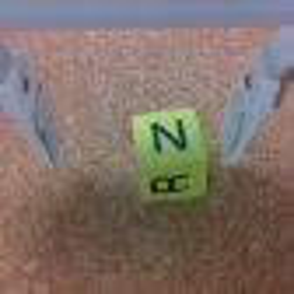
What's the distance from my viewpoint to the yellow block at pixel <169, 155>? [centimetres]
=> Approximately 17.0 cm.
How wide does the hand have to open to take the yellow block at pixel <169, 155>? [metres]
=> Around 0.032 m, I'd say.
